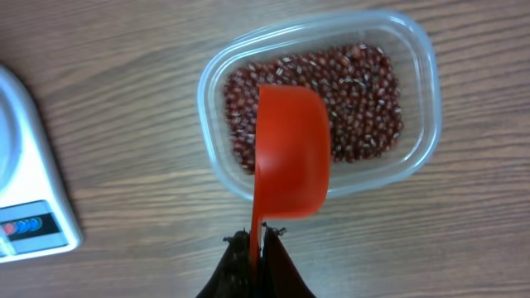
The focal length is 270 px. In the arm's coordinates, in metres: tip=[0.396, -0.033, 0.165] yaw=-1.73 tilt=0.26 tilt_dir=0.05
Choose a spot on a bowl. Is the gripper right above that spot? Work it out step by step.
Bowl: pixel (385, 28)
Where the gripper would land: (273, 154)
Gap right in the image ≈ 0.078 m
Gap up in the image ≈ 0.101 m
Image right, in the arm's axes = (cos(yaw), sin(yaw)) = (cos(-1.73), sin(-1.73)) = (-0.159, -0.987)
Image up, in the arm's axes = (-sin(yaw), cos(yaw)) = (0.987, -0.159)
Move = gap right × image right + gap up × image up = 0.078 × (-0.159, -0.987) + 0.101 × (0.987, -0.159) = (0.087, -0.093) m
Target = tip + move = (0.396, -0.033) + (0.087, -0.093) = (0.483, -0.126) m
Length of the move = √(0.087² + (-0.093)²) = 0.127 m
Lined up (within 0.02 m)? 0.127 ≥ 0.02, so no
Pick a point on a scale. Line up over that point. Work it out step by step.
Scale: pixel (39, 228)
Where the gripper would land: (273, 154)
Gap right in the image ≈ -0.239 m
Gap up in the image ≈ -0.078 m
Image right, in the arm's axes = (cos(yaw), sin(yaw)) = (cos(-1.73), sin(-1.73)) = (-0.159, -0.987)
Image up, in the arm's axes = (-sin(yaw), cos(yaw)) = (0.987, -0.159)
Move = gap right × image right + gap up × image up = -0.239 × (-0.159, -0.987) + (-0.078) × (0.987, -0.159) = (-0.039, 0.248) m
Target = tip + move = (0.396, -0.033) + (-0.039, 0.248) = (0.357, 0.215) m
Length of the move = √((-0.039)² + 0.248²) = 0.251 m
Lined up before the move (within 0.02 m)? 0.251 ≥ 0.02, so no
